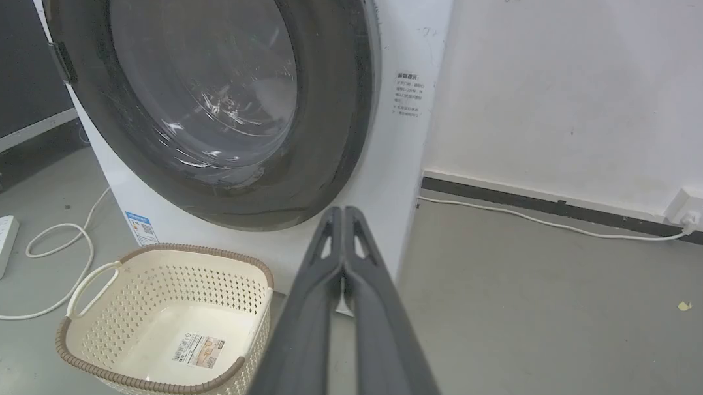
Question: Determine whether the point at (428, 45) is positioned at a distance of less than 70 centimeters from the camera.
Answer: Yes.

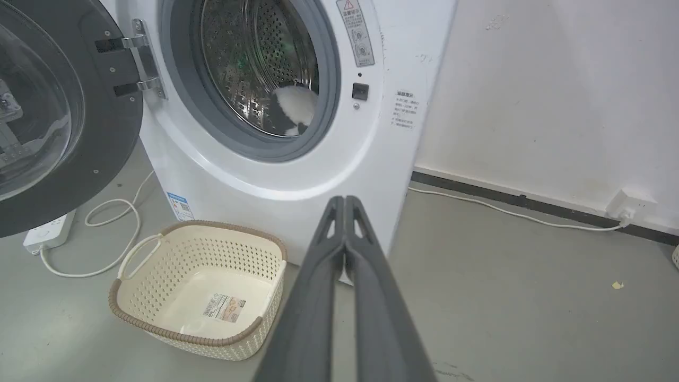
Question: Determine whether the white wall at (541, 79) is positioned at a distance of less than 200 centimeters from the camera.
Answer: Yes.

